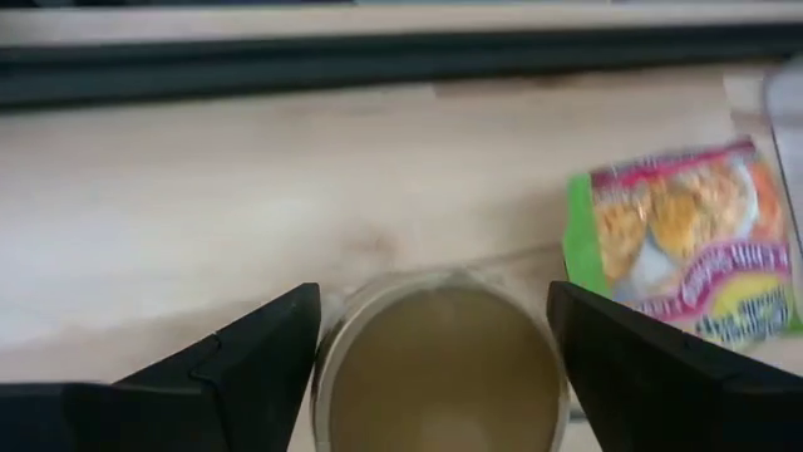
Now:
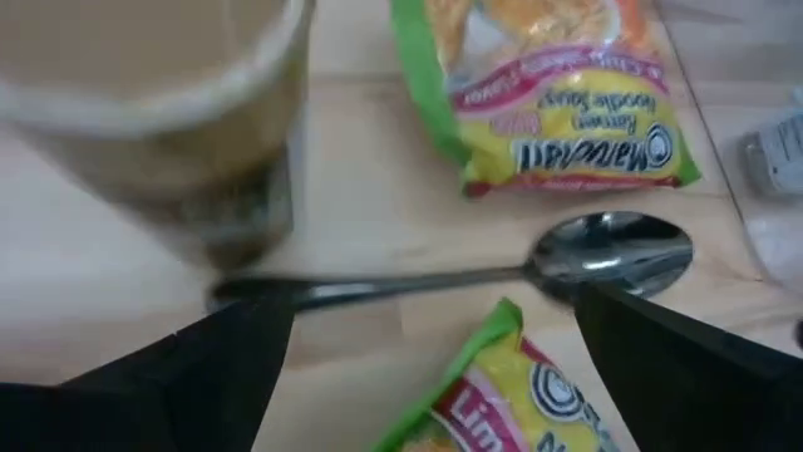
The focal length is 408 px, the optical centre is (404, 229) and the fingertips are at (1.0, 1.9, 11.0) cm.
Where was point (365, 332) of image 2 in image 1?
out of view
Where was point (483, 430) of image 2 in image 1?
out of view
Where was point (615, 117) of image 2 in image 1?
[754, 322]
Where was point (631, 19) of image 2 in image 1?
[765, 192]
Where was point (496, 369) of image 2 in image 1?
out of view
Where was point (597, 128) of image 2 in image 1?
[741, 340]
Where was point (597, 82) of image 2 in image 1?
[741, 289]
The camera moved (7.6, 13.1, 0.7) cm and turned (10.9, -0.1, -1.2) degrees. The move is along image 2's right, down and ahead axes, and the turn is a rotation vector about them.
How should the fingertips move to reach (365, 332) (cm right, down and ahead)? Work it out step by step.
In image 1: out of view, so can't triangulate
Estimated depth ≈ 16.4 cm
Right of the camera = (x - centre x) × depth / focal length = (365 - 404) × 16.4 / 408 = -1.6 cm
Down from the camera = (y - centre y) × depth / focal length = (332 - 229) × 16.4 / 408 = 4.1 cm
Offset = (right, down, depth) - fingertips = (-1.6, 4.1, 16.4) - (1.0, 1.9, 11.0) = (-2.6, 2.2, 5.4) cm
If I closed now, would that point be between the fingertips? no
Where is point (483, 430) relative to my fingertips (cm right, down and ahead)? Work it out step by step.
In image 1: out of view, so can't triangulate
Estimated depth ≈ 13.0 cm
Right of the camera = (x - centre x) × depth / focal length = (483 - 404) × 13.0 / 408 = 2.5 cm
Down from the camera = (y - centre y) × depth / focal length = (430 - 229) × 13.0 / 408 = 6.4 cm
Offset = (right, down, depth) - fingertips = (2.5, 6.4, 13.0) - (1.0, 1.9, 11.0) = (1.5, 4.5, 2.0) cm
If I closed now, would that point be between the fingertips? no
